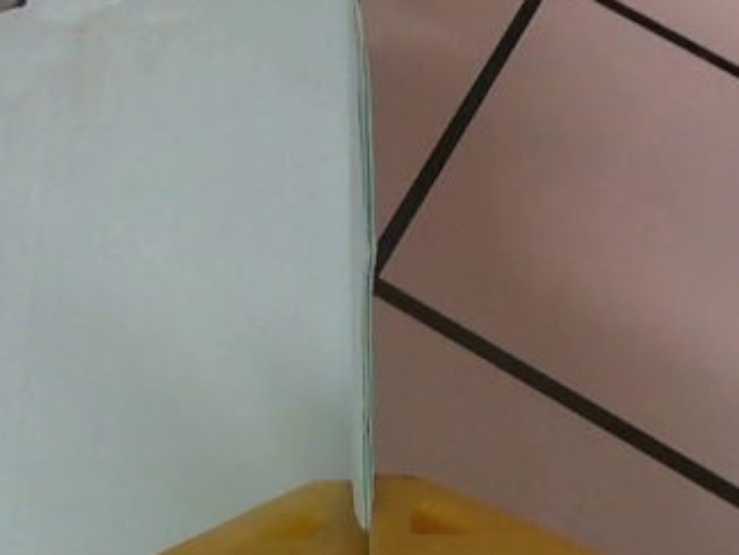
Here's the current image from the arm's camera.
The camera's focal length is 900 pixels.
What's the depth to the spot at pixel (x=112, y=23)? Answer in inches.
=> 6.5
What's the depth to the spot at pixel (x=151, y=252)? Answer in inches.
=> 5.9
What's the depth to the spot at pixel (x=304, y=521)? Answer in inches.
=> 3.3
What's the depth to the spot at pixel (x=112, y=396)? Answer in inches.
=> 5.7
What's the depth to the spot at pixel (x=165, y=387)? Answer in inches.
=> 5.6
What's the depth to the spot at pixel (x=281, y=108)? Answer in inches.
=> 5.9
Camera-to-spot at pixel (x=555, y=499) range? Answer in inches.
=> 7.1
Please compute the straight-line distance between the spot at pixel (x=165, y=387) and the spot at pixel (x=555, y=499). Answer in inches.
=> 3.2
